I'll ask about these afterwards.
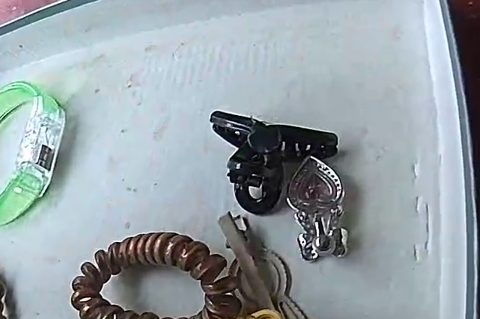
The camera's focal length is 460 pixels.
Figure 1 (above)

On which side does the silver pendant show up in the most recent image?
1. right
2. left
1. right
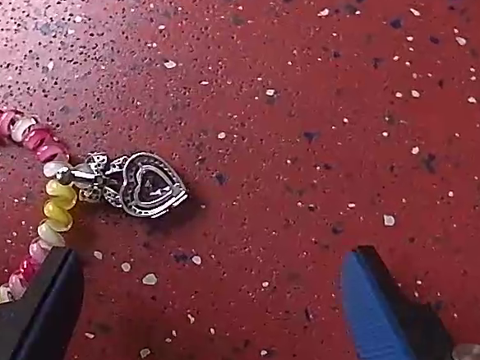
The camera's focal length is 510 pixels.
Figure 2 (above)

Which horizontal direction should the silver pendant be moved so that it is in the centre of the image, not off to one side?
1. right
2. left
1. right
